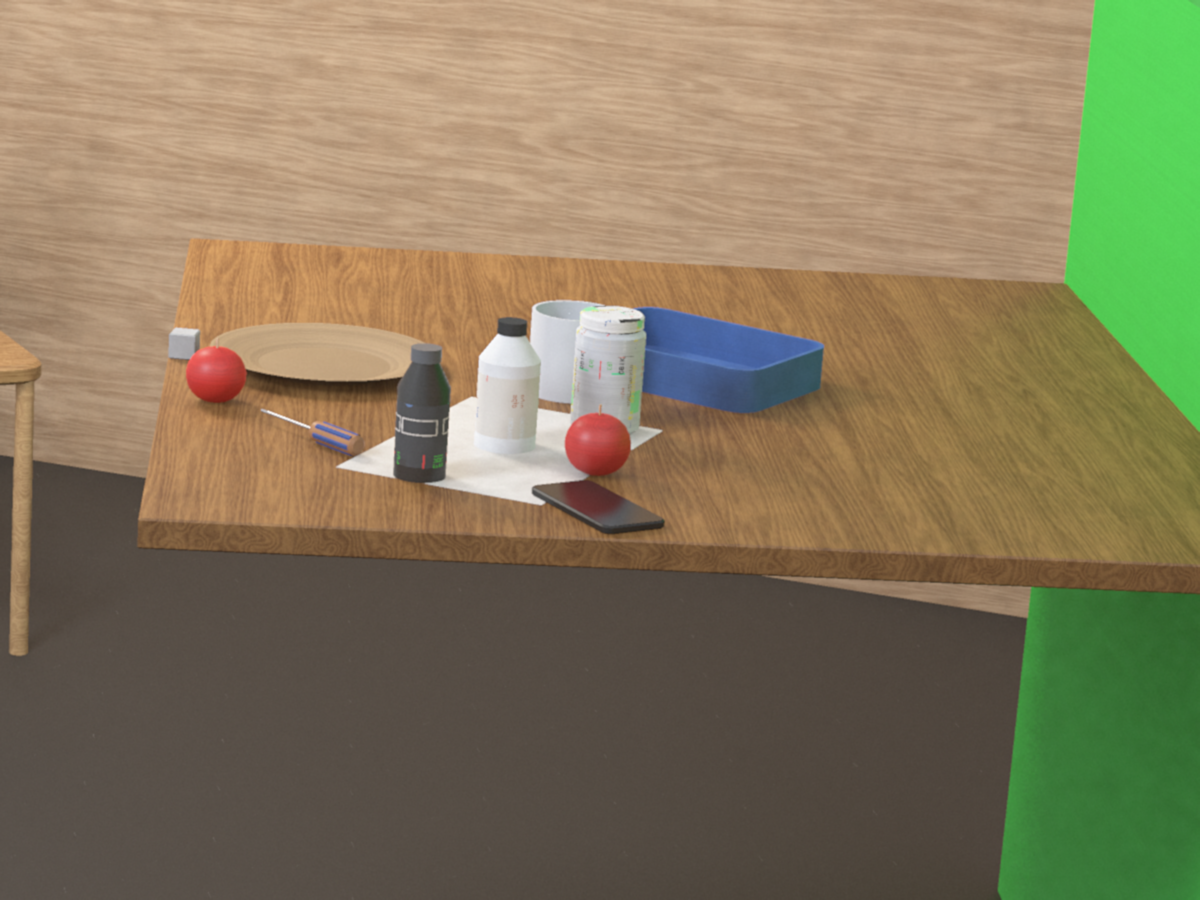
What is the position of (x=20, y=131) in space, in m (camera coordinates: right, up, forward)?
(-1.032, 0.567, 6.088)

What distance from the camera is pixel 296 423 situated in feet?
11.26

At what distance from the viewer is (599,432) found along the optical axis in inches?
131.26

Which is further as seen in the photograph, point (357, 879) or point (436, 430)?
point (357, 879)

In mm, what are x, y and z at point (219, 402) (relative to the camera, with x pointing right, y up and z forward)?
(-392, 49, 3522)

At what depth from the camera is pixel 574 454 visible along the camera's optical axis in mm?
3343

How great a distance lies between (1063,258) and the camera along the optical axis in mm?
5586

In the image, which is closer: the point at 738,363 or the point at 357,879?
the point at 738,363

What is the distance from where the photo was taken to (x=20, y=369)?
5096 millimetres

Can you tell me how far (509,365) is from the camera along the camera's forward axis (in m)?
3.40

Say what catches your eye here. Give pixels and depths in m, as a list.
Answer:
- bottle [508, 391]: 3.402 m
- phone [598, 507]: 3.233 m

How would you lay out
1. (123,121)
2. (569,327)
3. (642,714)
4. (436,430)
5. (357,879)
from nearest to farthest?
1. (436,430)
2. (569,327)
3. (357,879)
4. (642,714)
5. (123,121)

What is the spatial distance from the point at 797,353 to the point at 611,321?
379mm

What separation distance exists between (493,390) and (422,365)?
0.467ft

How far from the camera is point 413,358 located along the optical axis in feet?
10.77

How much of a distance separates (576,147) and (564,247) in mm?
175

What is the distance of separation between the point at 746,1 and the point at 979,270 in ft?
1.93

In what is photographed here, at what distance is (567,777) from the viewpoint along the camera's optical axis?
4.90 m
